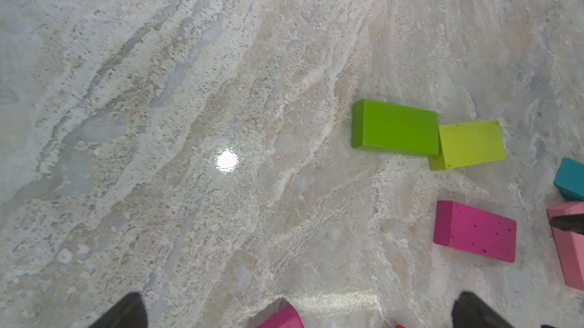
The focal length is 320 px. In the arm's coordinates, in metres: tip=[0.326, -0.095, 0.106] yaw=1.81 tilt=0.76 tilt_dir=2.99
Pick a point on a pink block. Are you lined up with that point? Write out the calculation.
Pink block: at (575, 247)
Going straight down, the gripper lands at: (245, 254)
Error right in the image ≈ 0.258 m
Error up in the image ≈ -0.007 m (measured in the arm's xy plane; from this camera angle, the point appears above the landing spot)
Image right, in the arm's axes = (cos(yaw), sin(yaw)) = (cos(1.81), sin(1.81)) = (-0.237, 0.972)
Image up, in the arm's axes = (-sin(yaw), cos(yaw)) = (-0.972, -0.237)
Move = error right × image right + error up × image up = 0.258 × (-0.237, 0.972) + (-0.007) × (-0.972, -0.237) = (-0.054, 0.252) m
New position = tip + move = (0.326, -0.095) + (-0.054, 0.252) = (0.272, 0.157) m
Distance to move = √((-0.054)² + 0.252²) = 0.258 m
Lined up (within 0.02 m)? 0.258 ≥ 0.02, so no
